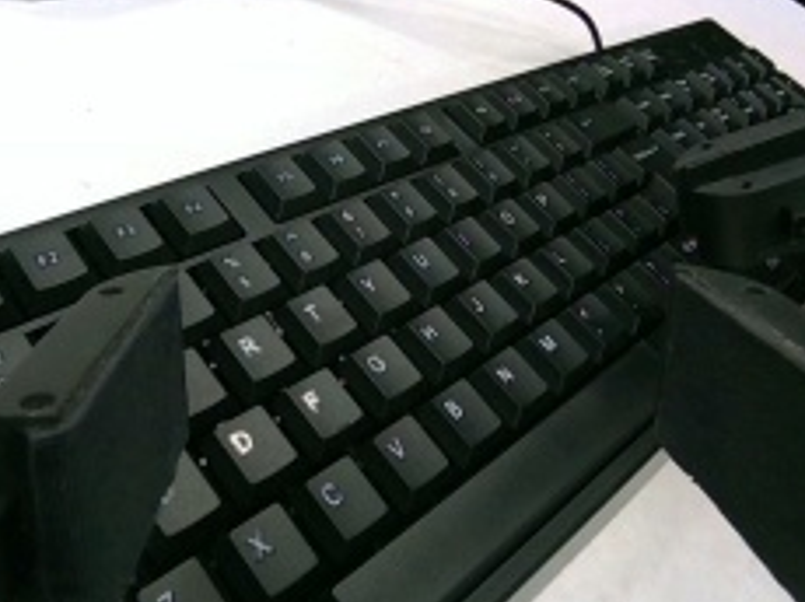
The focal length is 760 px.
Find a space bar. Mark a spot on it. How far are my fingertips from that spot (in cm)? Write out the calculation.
Where the fingertips would meet: pixel (429, 313), depth ~ 11.4 cm
Space bar: pixel (404, 589), depth ~ 14.7 cm
Ahead = object depth - fingertip depth = 14.7 - 11.4 = 3.3 cm
Right of the fingertips ~ -0.2 cm
Down from the fingertips ~ 5.6 cm
Straight-line distance = sqrt(ahead**2 + right**2 + down**2) = sqrt(3.3**2 + (-0.2)**2 + 5.6**2) = 6.5 cm
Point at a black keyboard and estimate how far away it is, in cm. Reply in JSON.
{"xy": [421, 257], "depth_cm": 20.5}
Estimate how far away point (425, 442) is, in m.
0.17
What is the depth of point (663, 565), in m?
0.19
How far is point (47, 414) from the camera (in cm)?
6.7
